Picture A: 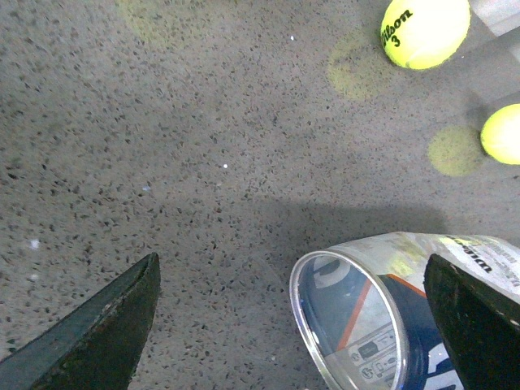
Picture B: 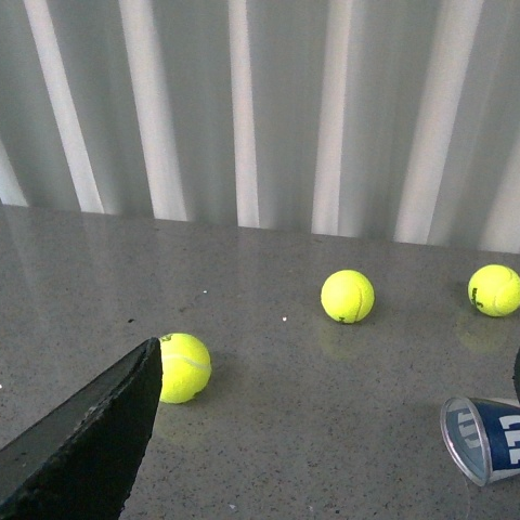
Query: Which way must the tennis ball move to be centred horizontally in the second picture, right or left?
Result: left
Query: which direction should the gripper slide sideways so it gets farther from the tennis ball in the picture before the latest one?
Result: left
